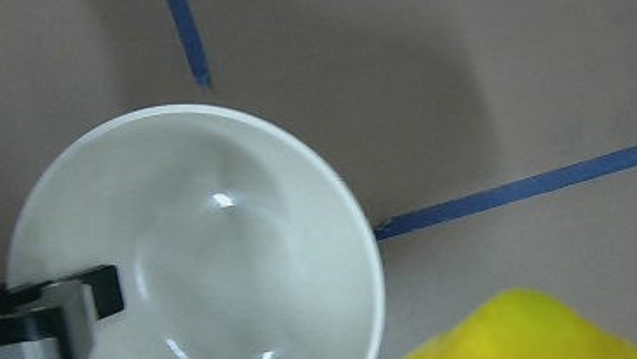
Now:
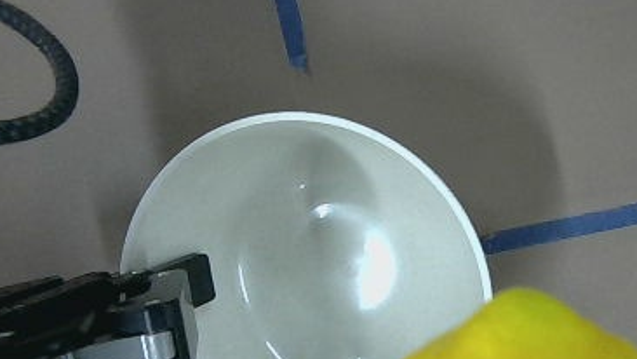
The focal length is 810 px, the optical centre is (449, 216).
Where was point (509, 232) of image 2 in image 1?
[400, 217]
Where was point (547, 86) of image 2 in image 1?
[424, 83]
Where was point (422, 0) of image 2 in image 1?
[306, 16]
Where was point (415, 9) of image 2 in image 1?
[300, 24]
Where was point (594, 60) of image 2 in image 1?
[463, 57]
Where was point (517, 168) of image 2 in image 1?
[405, 158]
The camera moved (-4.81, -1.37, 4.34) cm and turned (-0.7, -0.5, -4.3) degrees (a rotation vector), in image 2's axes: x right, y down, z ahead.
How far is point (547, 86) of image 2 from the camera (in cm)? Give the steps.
Match in image 1: (424, 83)
Lens distortion: small
With the camera's turn undone = (424, 83) rotated by (0.7, 0.5, 4.3) degrees = (441, 72)
Shift in x = 441 - 547 = -106 px
Pixels from centre = 441 - 449 = -8 px
Depth = (focal length * move right - pixels from centre * move ahead) / shift = (810 * (-4.81) - (-8) * 4.34) / (-106) = (-3896.1 - (-34.72)) / (-106) = -3861.38 / (-106) = 36.4 cm
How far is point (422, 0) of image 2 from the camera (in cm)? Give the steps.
Match in image 1: (306, 16)
Lens distortion: small
With the camera's turn undone = (306, 16) rotated by (0.7, 0.5, 4.3) degrees = (329, -4)
Shift in x = 329 - 422 = -93 px
Pixels from centre = 329 - 449 = -120 px
Depth = (focal length * move right - pixels from centre * move ahead) / shift = (810 * (-4.81) - (-120) * 4.34) / (-93) = (-3896.1 - (-520.8)) / (-93) = -3375.3 / (-93) = 36.3 cm
